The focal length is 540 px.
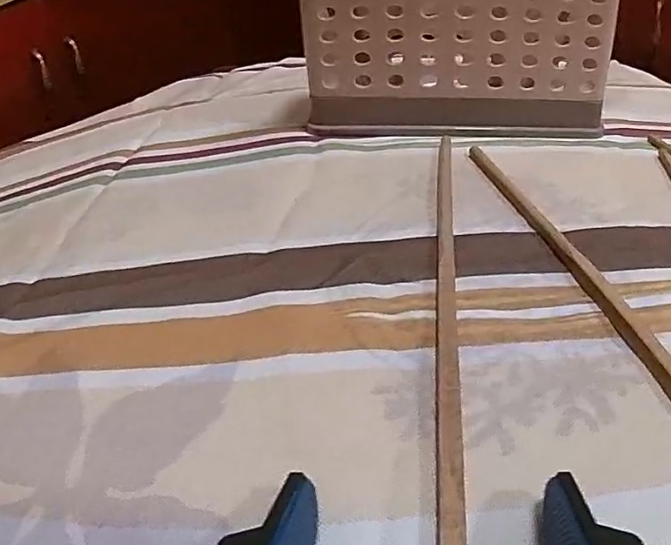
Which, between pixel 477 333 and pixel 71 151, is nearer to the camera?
pixel 477 333

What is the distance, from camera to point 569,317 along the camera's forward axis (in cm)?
16.9

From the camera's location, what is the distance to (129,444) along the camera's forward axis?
0.147 m

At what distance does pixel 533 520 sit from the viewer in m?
0.112

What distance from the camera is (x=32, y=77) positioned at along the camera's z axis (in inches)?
25.67

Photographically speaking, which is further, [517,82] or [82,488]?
[517,82]

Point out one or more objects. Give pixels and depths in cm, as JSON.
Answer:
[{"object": "striped tablecloth", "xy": [83, 333], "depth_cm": 19.3}, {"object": "beige perforated utensil holder", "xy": [453, 28], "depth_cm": 27.2}]

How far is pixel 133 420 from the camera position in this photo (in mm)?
154

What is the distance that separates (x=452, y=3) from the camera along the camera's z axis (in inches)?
10.41

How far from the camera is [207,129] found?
36.3cm

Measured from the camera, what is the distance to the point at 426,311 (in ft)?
0.587

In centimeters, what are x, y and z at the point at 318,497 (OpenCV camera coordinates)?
(-0.6, 5.6, 12.6)

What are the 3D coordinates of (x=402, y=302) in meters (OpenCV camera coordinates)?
(0.023, 0.010, 0.184)

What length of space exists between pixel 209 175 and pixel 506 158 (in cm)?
16.2

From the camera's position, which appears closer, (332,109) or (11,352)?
(11,352)

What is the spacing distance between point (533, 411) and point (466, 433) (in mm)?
21

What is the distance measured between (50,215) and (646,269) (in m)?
0.314

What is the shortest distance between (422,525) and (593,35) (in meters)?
0.279
